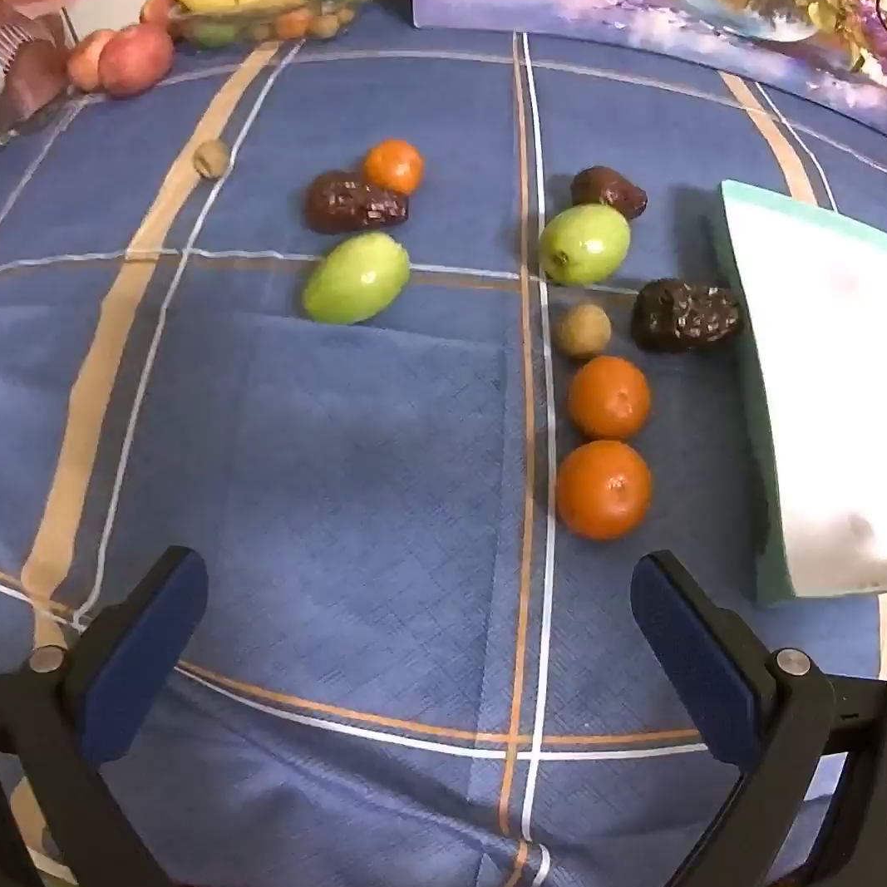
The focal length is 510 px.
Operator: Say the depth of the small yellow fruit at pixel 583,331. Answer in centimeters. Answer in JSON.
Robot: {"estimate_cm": 21.3}
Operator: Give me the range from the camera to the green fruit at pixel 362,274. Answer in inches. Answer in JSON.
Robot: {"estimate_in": 8.9}
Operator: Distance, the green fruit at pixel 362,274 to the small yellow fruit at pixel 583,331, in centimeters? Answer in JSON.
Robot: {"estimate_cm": 10.2}
